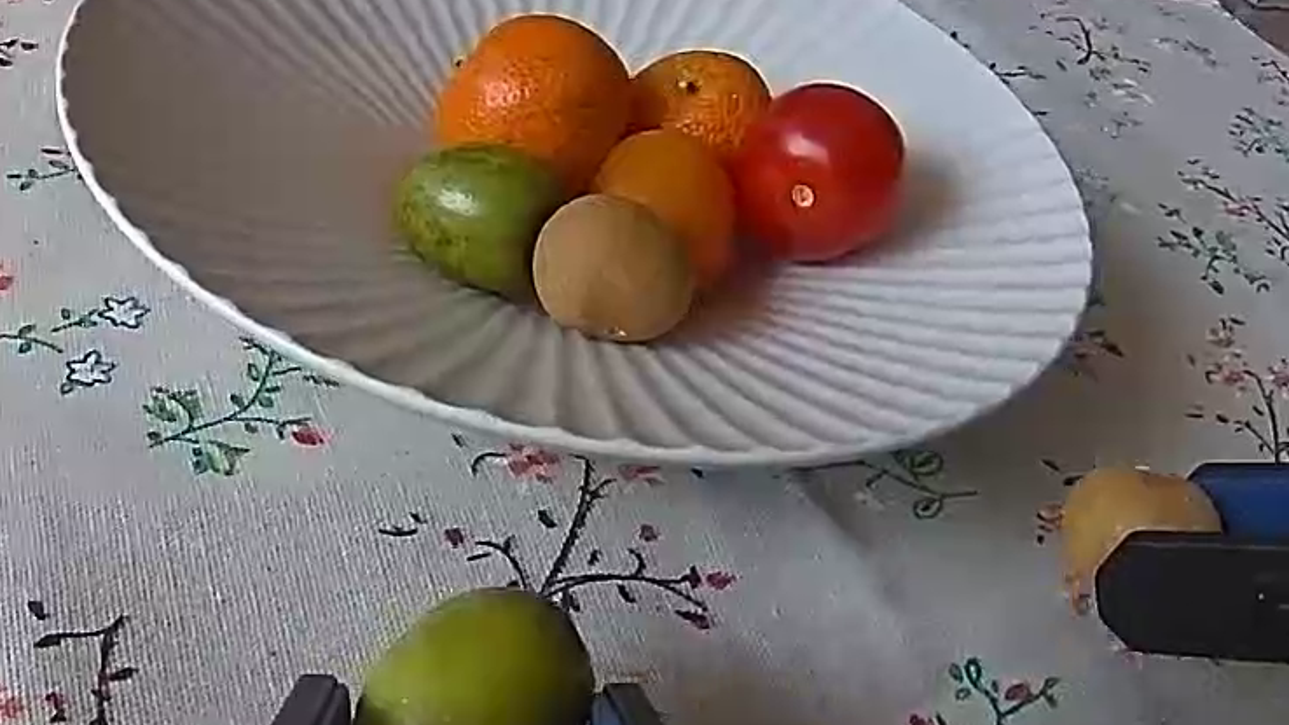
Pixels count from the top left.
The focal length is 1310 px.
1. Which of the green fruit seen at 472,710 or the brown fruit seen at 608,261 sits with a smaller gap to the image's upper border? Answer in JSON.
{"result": "the brown fruit"}
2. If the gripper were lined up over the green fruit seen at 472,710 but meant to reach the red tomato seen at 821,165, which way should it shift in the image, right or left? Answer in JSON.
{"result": "right"}
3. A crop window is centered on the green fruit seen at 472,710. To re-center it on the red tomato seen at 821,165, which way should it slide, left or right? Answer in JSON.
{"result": "right"}
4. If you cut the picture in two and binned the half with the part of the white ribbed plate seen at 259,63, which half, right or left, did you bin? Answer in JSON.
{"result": "left"}
